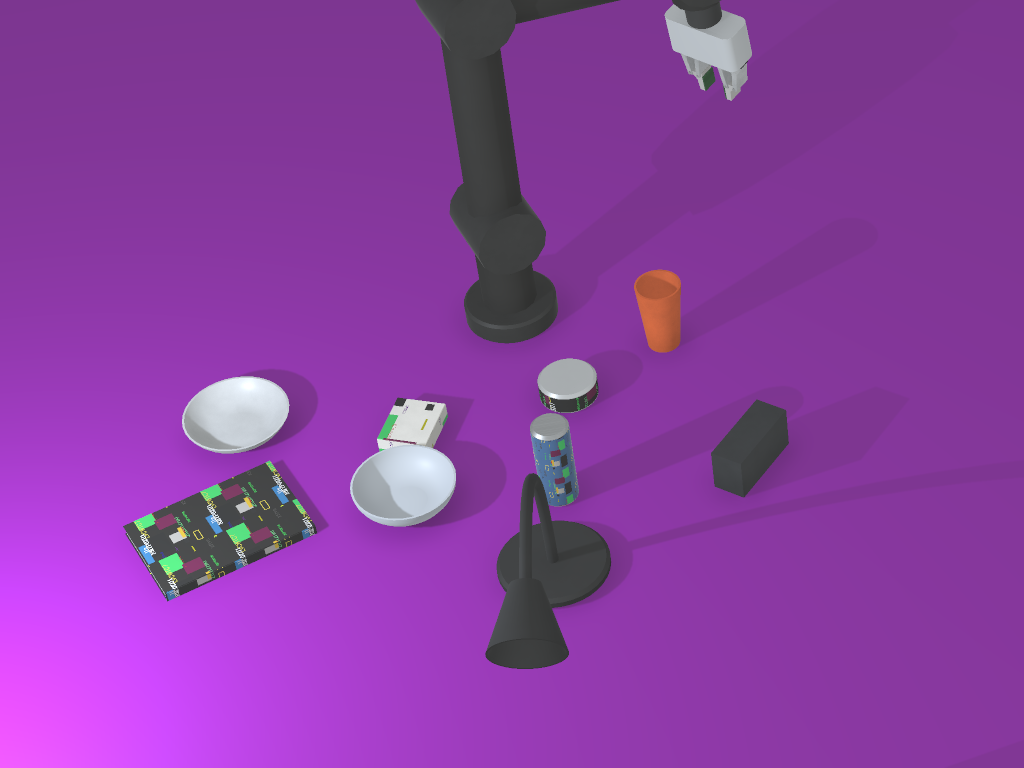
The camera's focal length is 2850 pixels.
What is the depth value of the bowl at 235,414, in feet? Around 13.6 ft
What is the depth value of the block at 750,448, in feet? Around 12.7 ft
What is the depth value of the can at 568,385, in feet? Around 13.3 ft
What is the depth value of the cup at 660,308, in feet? Around 13.3 ft
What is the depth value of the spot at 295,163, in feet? Around 15.0 ft
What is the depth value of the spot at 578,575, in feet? Around 12.4 ft
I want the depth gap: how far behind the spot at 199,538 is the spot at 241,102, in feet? Around 2.5 ft
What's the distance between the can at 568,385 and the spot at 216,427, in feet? Around 1.7 ft
